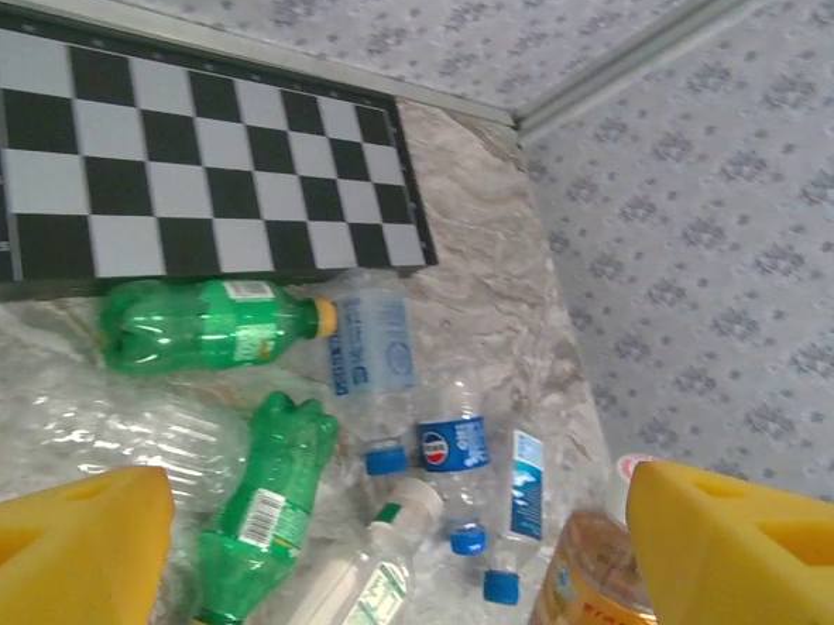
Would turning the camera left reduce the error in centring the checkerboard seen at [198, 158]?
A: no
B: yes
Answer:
B
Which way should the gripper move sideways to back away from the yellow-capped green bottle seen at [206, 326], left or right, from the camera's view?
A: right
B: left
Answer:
A
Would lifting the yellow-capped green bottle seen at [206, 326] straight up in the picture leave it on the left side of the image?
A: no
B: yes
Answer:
B
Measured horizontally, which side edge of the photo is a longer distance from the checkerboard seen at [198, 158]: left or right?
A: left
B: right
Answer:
B
